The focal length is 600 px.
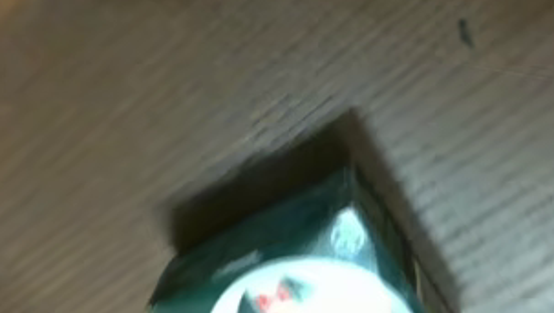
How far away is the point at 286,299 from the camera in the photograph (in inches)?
5.70

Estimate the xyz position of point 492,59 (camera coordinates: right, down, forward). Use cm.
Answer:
(5.2, -2.3, 14.0)

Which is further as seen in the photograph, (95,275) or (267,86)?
(95,275)

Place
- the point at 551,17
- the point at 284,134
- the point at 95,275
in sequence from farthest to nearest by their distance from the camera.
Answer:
the point at 95,275 > the point at 284,134 > the point at 551,17

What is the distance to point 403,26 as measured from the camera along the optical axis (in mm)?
140

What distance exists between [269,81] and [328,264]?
48mm

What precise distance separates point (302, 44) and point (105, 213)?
0.076m

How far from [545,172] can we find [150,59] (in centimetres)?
10.6

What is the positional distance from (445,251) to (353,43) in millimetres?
63

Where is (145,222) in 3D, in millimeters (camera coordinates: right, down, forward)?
(-37, 19, 173)

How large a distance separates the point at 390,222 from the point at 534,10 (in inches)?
2.49

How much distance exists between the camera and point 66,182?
0.564ft

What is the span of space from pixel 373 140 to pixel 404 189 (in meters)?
0.016

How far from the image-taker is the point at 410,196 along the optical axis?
0.515ft

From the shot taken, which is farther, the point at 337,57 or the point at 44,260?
the point at 44,260

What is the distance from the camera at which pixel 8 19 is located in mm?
155

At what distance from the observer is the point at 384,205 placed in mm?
157

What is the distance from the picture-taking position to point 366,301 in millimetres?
142

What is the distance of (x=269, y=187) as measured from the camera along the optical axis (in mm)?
163

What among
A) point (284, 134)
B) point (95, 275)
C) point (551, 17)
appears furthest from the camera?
point (95, 275)

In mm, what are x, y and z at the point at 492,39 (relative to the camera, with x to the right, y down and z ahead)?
(51, -28, 138)

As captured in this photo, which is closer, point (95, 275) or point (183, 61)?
point (183, 61)

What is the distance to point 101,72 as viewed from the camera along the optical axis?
157 millimetres
